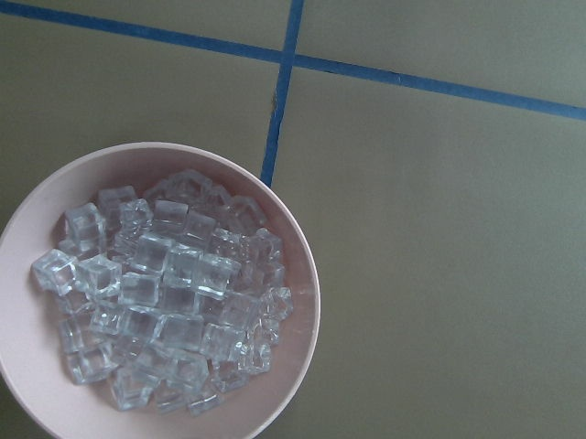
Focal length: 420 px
The camera sees the spot at (548,417) at a depth of 36.8 centimeters.
The spot at (200,323) lies at roughly 30.6 centimeters from the camera.
The range from the camera to the spot at (154,26) is 34.8 centimeters.
The camera sees the spot at (64,378) at a depth of 29.5 centimeters.
The spot at (363,355) appears at a camera distance of 36.0 centimeters.
The distance from the spot at (363,355) to the spot at (197,157) is 21.7 centimeters.
